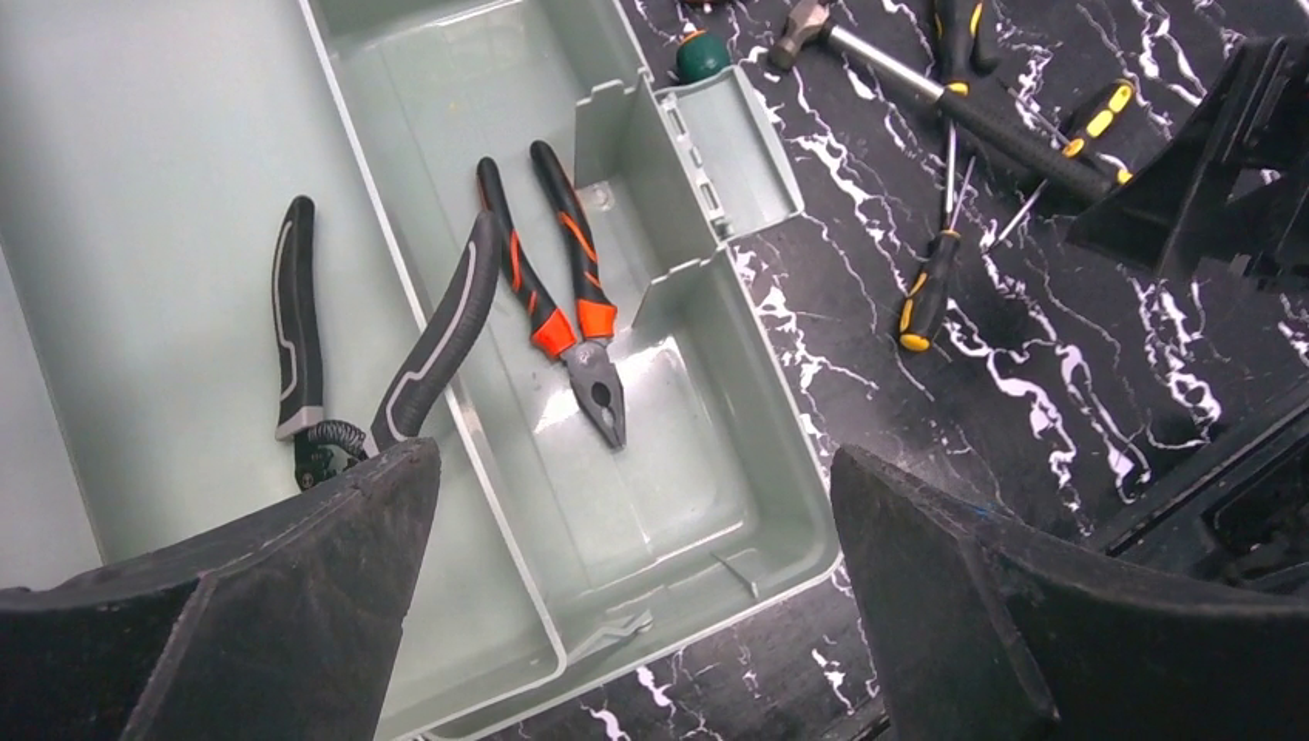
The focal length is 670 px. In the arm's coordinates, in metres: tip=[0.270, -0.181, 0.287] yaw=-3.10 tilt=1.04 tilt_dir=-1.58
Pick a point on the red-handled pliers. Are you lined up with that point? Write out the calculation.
Red-handled pliers: pixel (595, 318)
Spot straight below the gripper: (596, 477)
Offset right in the picture ≈ -0.003 m
Offset up in the picture ≈ 0.094 m
Picture right, in the arm's axes = (cos(yaw), sin(yaw)) = (cos(-3.10), sin(-3.10)) = (-0.999, -0.042)
Picture up, in the arm's axes = (-sin(yaw), cos(yaw)) = (0.042, -0.999)
Move = offset right · picture right + offset up · picture up = -0.003 · (-0.999, -0.042) + 0.094 · (0.042, -0.999) = (0.007, -0.094) m
Goal = tip + move = (0.270, -0.181) + (0.007, -0.094) = (0.277, -0.275) m
Distance to move = √(0.007² + (-0.094)²) = 0.094 m
Lined up (within 0.02 m)? 0.094 ≥ 0.02, so no
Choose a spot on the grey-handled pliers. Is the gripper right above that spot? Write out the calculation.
Grey-handled pliers: pixel (414, 386)
Spot straight below the gripper: (596, 477)
Offset right in the picture ≈ -0.072 m
Offset up in the picture ≈ 0.029 m
Picture right, in the arm's axes = (cos(yaw), sin(yaw)) = (cos(-3.10), sin(-3.10)) = (-0.999, -0.042)
Picture up, in the arm's axes = (-sin(yaw), cos(yaw)) = (0.042, -0.999)
Move = offset right · picture right + offset up · picture up = -0.072 · (-0.999, -0.042) + 0.029 · (0.042, -0.999) = (0.073, -0.026) m
Goal = tip + move = (0.270, -0.181) + (0.073, -0.026) = (0.343, -0.207) m
Distance to move = √(0.073² + (-0.026)²) = 0.077 m
Lined up (within 0.02 m)? 0.077 ≥ 0.02, so no
